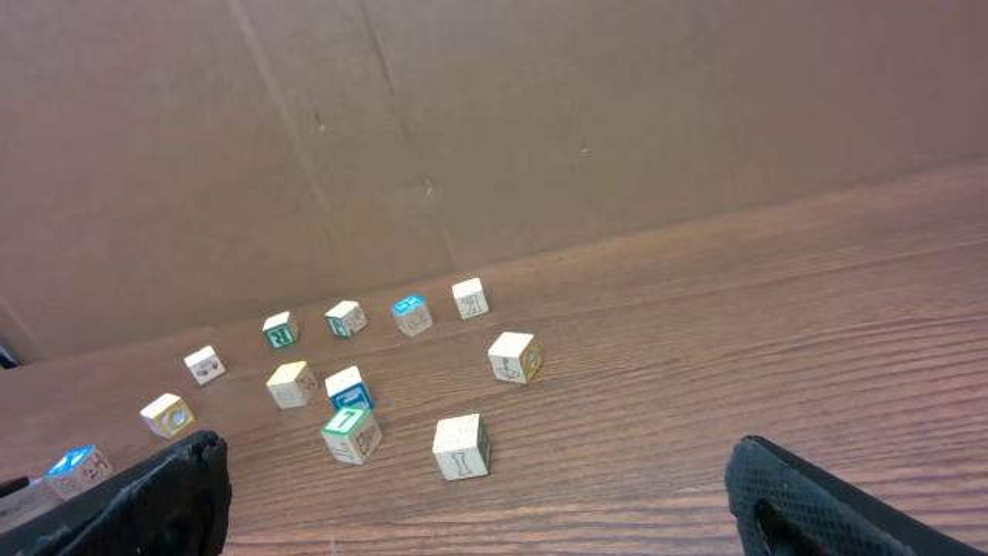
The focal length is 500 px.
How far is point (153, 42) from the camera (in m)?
0.58
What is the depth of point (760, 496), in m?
0.09
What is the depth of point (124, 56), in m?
0.59
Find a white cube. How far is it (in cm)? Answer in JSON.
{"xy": [460, 445], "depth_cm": 32.5}
